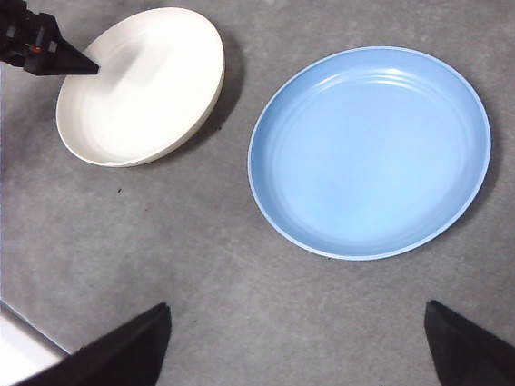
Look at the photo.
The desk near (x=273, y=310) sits 33.9 cm from the camera.
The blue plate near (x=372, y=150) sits 36.1 cm from the camera.
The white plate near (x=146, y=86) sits 45.9 cm from the camera.
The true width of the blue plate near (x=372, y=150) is 19.9 cm.
